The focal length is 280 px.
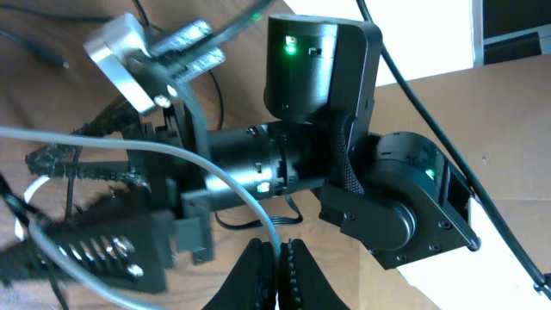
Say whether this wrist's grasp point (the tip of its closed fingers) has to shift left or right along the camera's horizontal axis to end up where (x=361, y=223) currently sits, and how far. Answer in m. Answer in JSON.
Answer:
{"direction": "right", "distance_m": 0.049}

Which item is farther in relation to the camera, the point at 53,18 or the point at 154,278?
the point at 53,18

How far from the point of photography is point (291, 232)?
0.624 m

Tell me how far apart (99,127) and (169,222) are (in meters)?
0.111

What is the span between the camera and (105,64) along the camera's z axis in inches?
4.63

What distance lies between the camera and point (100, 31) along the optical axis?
4.60 inches

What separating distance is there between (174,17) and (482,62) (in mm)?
910

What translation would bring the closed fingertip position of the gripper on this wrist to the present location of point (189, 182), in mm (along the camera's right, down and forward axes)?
(-43, -20, 44)

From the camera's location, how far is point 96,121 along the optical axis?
195mm

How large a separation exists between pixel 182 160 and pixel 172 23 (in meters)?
0.344

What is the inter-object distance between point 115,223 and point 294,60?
12.0cm

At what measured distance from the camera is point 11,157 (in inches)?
10.09

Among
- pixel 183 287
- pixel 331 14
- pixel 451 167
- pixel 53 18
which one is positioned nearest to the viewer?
pixel 451 167

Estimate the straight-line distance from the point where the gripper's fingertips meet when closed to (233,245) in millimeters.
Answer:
412

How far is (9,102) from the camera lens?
0.258 metres

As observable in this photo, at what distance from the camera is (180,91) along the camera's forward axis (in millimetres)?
137

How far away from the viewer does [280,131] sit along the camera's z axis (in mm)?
186

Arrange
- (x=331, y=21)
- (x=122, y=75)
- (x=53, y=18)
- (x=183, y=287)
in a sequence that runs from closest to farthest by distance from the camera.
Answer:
(x=122, y=75) → (x=331, y=21) → (x=53, y=18) → (x=183, y=287)

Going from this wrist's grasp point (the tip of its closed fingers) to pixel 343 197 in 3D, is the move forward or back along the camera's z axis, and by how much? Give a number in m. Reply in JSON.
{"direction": "forward", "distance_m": 0.065}

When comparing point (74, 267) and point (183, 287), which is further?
point (183, 287)

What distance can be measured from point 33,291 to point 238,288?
1.041 feet

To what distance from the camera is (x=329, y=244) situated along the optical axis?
769 millimetres

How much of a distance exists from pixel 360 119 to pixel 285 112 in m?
0.046

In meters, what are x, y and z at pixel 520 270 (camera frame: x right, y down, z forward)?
(0.138, 0.065, 0.157)

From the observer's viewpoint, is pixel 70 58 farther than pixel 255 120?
No

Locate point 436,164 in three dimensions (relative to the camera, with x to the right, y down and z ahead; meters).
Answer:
(0.093, 0.006, 0.163)

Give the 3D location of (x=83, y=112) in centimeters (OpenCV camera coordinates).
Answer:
(-21.5, -4.8, 30.6)
